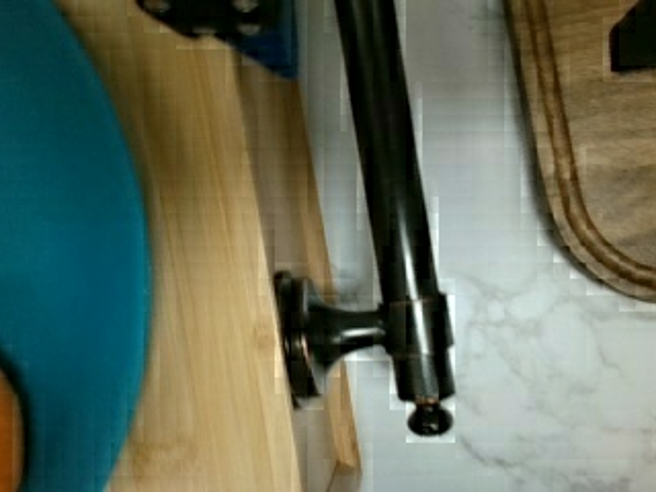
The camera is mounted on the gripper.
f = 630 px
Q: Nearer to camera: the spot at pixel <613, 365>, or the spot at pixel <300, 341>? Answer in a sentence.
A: In the comparison between the spot at pixel <613, 365> and the spot at pixel <300, 341>, the closer to the camera is the spot at pixel <300, 341>.
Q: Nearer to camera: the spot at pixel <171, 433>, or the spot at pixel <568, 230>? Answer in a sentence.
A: In the comparison between the spot at pixel <171, 433> and the spot at pixel <568, 230>, the closer to the camera is the spot at pixel <171, 433>.
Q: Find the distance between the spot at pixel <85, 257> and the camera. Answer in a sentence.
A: The spot at pixel <85, 257> has a depth from the camera of 18.7 centimeters.
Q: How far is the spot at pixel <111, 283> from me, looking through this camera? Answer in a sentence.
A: The spot at pixel <111, 283> is at a depth of 18.0 centimeters.
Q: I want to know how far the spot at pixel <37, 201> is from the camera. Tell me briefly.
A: The depth of the spot at pixel <37, 201> is 19.6 centimeters.
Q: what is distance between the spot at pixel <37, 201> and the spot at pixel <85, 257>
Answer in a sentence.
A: The vector from the spot at pixel <37, 201> to the spot at pixel <85, 257> has a length of 2.6 centimeters.
